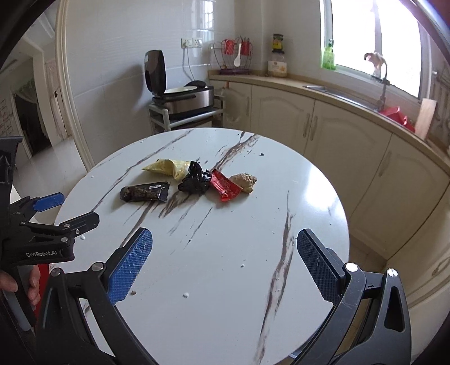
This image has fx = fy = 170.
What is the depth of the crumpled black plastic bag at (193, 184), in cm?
26.1
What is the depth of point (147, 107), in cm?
93.6
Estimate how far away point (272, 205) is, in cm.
23.9
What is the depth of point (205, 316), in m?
0.13
